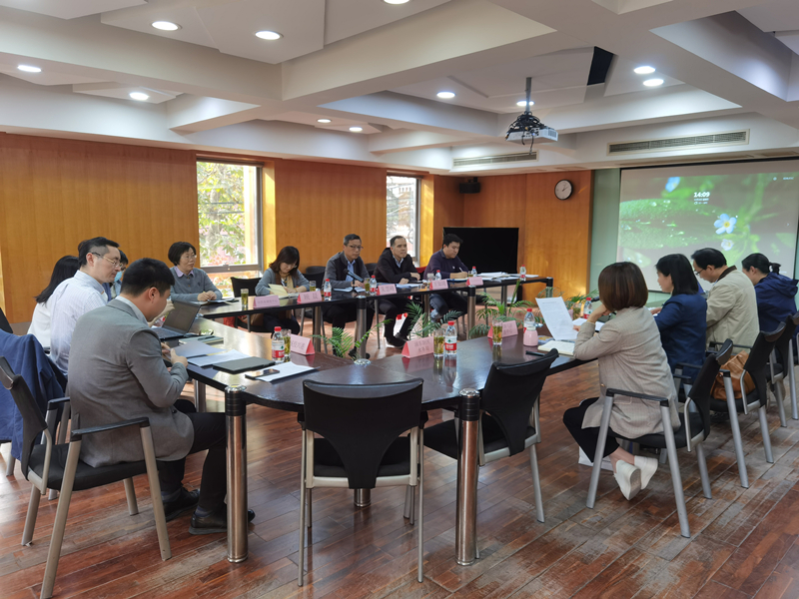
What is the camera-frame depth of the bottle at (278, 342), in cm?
293.9
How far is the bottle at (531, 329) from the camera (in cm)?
353.0
